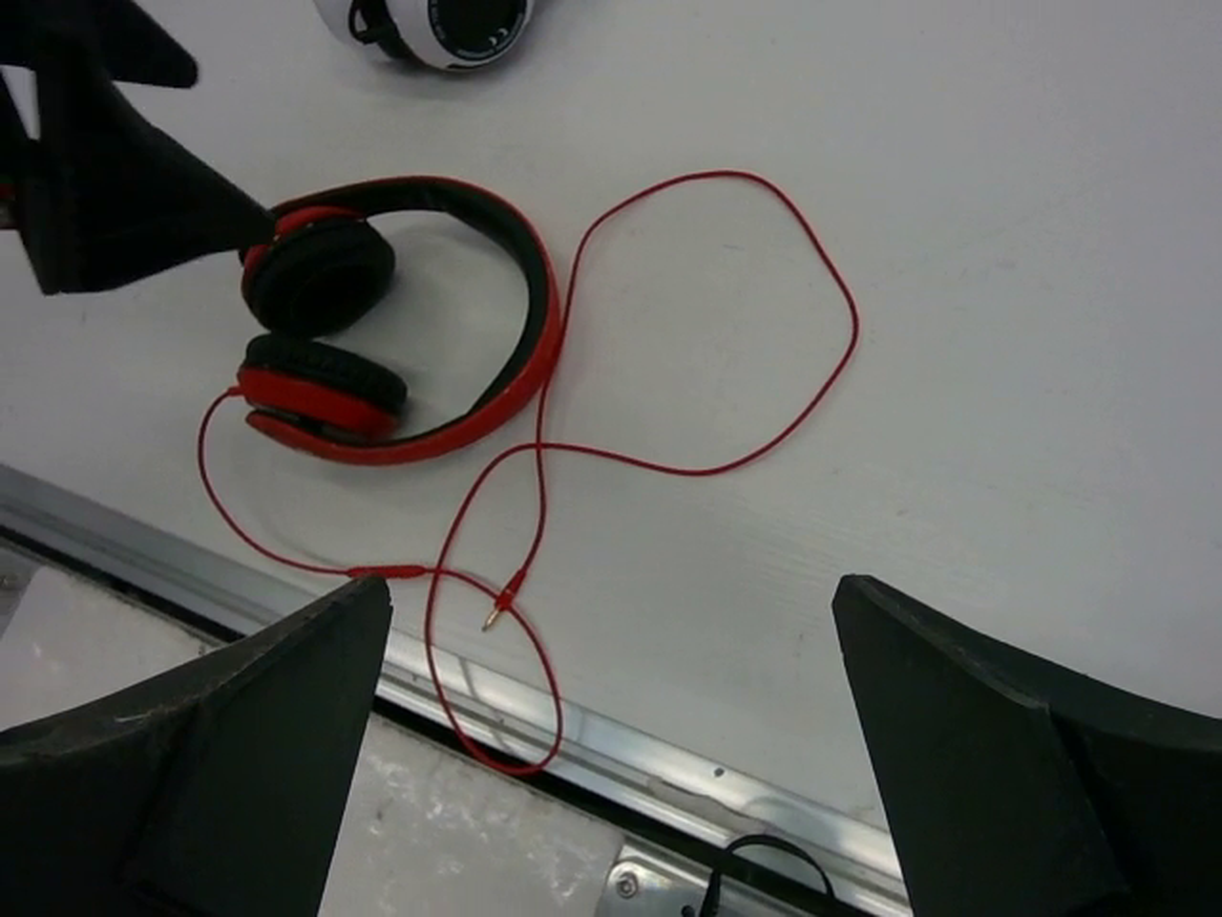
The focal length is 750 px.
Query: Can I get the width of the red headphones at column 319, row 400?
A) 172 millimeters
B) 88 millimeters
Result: A)
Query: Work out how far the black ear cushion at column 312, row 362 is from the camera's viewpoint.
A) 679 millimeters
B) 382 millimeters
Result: B)
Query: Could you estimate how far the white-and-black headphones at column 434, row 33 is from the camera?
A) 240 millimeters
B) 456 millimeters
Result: B)
